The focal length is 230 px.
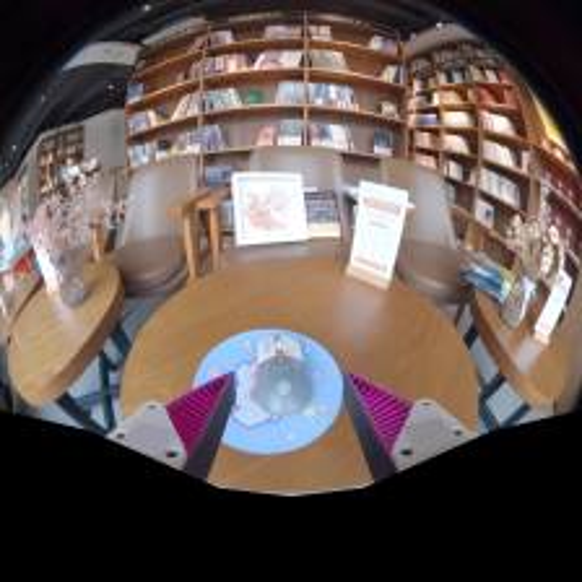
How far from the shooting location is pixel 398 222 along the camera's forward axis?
0.400m

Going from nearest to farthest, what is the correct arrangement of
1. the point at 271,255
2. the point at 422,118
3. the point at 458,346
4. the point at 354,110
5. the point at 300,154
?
the point at 458,346, the point at 271,255, the point at 300,154, the point at 354,110, the point at 422,118

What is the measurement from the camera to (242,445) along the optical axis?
0.683 feet

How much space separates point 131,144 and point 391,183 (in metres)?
2.285

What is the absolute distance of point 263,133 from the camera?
5.397 feet

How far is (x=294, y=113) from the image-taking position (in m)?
1.530

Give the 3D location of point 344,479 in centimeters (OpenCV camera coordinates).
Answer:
(5.8, 20.5, 17.4)

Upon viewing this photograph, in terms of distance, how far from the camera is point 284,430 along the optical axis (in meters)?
0.229

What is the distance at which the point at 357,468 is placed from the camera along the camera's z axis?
184mm

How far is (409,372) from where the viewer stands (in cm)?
29.4

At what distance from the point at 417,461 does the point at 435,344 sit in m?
0.360

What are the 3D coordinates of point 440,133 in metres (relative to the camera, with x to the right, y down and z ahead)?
(2.044, -2.138, 1.978)

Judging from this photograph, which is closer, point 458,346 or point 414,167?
point 458,346

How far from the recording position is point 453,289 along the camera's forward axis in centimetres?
67.1

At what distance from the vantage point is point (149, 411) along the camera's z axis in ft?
0.264

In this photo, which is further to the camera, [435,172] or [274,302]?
[435,172]

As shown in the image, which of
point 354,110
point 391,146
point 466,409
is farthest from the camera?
point 391,146

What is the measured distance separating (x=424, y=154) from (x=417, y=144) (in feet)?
0.655

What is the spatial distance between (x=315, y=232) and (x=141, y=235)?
34.46 inches

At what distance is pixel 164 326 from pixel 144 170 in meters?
1.037

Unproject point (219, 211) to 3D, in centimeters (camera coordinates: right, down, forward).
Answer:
(-28.2, -30.8, 83.0)

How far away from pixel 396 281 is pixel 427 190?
0.823 m

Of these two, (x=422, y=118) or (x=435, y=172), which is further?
(x=422, y=118)
